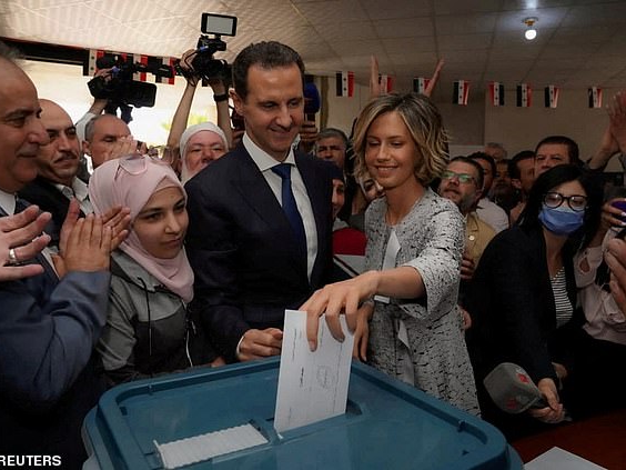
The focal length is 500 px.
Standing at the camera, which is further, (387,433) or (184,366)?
(184,366)

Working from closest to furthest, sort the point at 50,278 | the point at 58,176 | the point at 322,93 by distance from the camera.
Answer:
the point at 50,278, the point at 58,176, the point at 322,93

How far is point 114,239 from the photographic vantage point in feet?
3.88

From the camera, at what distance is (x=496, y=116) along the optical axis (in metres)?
10.7

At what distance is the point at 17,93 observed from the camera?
1.05m

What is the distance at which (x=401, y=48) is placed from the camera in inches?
266

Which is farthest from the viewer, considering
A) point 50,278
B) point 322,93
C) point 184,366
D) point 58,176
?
point 322,93

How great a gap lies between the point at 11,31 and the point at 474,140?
9.01 meters

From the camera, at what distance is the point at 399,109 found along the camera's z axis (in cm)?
132

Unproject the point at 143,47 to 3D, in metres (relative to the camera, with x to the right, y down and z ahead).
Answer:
(-2.24, -2.48, 6.62)

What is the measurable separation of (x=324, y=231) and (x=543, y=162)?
2076 millimetres

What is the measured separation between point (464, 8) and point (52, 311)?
5.27m

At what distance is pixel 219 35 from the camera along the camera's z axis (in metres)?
3.09

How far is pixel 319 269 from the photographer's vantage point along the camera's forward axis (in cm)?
153

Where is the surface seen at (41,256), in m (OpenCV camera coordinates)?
(-0.60, 0.05, 1.10)

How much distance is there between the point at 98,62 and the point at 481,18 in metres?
4.03

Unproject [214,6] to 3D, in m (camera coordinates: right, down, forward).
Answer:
(-1.00, -2.32, 5.09)

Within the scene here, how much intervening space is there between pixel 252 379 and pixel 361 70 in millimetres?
7899

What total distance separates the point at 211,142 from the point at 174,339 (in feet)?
5.33

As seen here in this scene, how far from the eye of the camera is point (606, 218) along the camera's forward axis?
6.02 feet

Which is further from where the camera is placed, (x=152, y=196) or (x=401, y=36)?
(x=401, y=36)

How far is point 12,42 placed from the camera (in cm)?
637
